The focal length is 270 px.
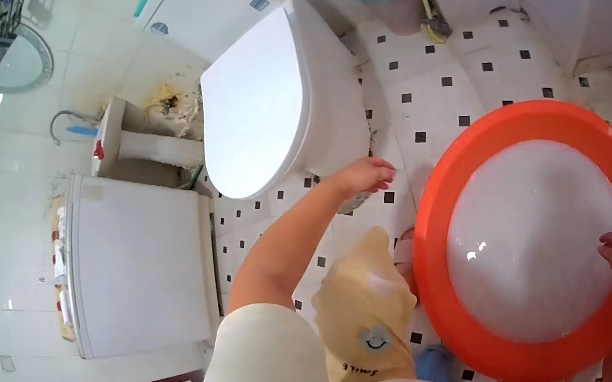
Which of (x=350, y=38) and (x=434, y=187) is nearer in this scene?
(x=434, y=187)

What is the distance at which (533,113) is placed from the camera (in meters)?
0.45

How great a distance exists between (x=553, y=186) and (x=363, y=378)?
0.62 m

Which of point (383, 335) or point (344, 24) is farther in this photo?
point (344, 24)

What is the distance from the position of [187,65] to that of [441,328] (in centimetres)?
139.8

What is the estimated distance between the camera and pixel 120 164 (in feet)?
3.94

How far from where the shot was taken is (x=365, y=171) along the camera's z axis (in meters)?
0.43

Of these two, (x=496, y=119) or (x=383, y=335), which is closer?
(x=383, y=335)

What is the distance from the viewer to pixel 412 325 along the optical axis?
0.67 meters

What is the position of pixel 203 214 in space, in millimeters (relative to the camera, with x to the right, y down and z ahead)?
(-541, 115, 1339)

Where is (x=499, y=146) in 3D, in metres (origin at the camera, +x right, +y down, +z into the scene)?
(0.485, -0.125, 0.547)

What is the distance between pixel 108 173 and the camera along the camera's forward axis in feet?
3.76

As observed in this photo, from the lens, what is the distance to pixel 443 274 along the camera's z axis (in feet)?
1.94

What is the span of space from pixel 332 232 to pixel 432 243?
397mm

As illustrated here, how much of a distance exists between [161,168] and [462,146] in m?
1.60

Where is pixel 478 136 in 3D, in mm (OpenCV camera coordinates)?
(403, -138, 532)

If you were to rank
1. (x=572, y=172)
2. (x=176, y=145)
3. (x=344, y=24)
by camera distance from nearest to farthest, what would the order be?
(x=572, y=172) → (x=344, y=24) → (x=176, y=145)

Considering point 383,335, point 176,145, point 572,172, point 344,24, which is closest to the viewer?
point 383,335

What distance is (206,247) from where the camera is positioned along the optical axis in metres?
1.27

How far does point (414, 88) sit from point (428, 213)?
440mm

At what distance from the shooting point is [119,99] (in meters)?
1.03

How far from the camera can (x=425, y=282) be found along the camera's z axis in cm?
55.8

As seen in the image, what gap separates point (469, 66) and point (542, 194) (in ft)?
1.50
